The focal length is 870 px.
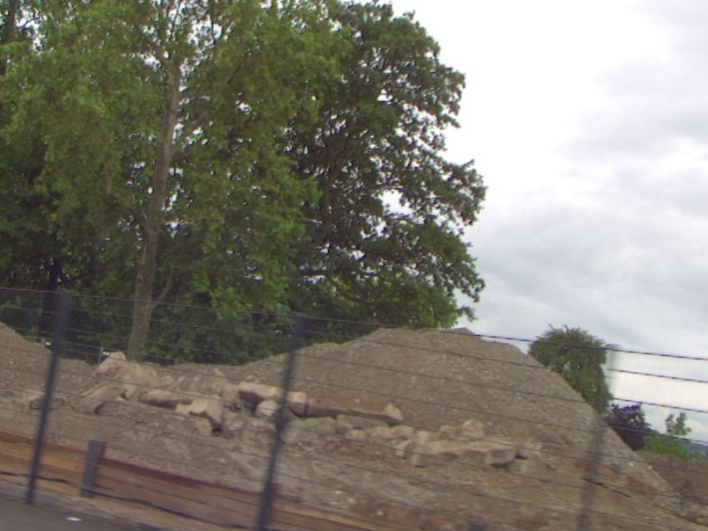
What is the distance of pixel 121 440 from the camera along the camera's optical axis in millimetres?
21809

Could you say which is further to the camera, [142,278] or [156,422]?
[142,278]

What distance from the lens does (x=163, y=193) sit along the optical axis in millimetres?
36097

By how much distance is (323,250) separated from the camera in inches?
1771

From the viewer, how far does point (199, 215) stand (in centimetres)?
3234

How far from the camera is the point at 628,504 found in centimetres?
1941

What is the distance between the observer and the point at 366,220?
171 feet

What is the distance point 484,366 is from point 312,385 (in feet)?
18.2

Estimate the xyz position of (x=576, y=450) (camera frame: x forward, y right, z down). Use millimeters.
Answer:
(21331, 5188, 4248)

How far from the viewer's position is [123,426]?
22.2 m

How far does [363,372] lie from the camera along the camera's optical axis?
2570 cm

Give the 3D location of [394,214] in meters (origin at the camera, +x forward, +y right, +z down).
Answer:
(45.16, 1.90, -2.43)

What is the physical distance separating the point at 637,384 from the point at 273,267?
2774 centimetres

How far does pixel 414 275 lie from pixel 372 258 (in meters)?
3.05

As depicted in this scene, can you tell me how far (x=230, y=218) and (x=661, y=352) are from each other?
30868 millimetres

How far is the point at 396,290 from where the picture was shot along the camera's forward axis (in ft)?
150

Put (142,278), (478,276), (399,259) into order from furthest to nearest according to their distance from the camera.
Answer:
(399,259)
(478,276)
(142,278)

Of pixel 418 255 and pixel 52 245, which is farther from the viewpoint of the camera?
pixel 418 255

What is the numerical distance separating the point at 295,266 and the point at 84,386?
1717 centimetres

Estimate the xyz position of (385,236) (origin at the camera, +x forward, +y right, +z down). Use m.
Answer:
(49.04, 1.61, -1.51)

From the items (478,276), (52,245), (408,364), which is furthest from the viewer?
(478,276)

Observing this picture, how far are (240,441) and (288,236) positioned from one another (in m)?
14.7
